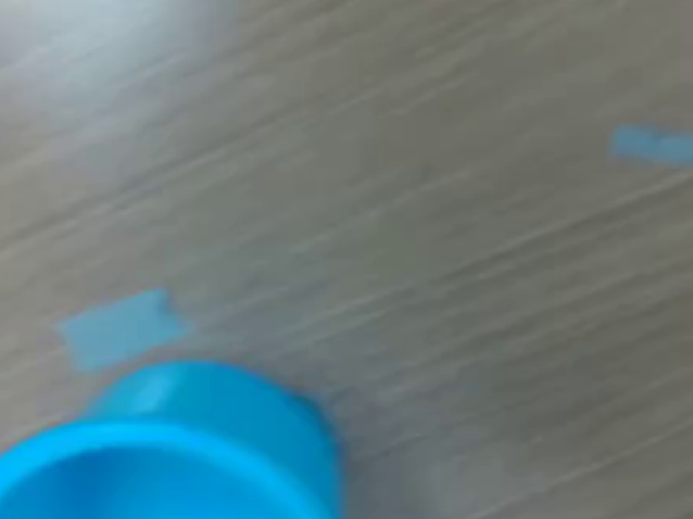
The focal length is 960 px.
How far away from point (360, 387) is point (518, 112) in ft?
0.295

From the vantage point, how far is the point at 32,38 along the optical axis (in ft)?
0.862

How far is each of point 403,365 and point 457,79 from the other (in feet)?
0.270

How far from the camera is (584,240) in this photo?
0.883ft

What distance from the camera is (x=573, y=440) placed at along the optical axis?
0.925 feet

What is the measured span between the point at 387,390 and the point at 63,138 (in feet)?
0.381

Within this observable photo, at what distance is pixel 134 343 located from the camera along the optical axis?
0.920 ft

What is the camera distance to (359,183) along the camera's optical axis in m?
0.268

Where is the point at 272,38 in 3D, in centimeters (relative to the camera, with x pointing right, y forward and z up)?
(-2.0, 26.0, 5.9)

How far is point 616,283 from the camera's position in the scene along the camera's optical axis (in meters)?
0.271

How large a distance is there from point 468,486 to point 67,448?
126 millimetres

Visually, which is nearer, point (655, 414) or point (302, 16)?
point (302, 16)

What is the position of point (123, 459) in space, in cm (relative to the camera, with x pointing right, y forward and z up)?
(-6.5, 28.1, -5.9)

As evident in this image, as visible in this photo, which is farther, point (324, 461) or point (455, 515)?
point (455, 515)

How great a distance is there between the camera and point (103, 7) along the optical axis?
0.260 m

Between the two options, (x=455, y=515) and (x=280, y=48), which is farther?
(x=455, y=515)

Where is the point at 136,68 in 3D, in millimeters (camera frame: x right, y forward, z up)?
(-57, 263, 52)

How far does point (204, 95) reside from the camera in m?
0.264

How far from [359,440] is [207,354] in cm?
5.2

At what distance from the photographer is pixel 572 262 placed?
271 mm

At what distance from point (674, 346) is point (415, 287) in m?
0.075
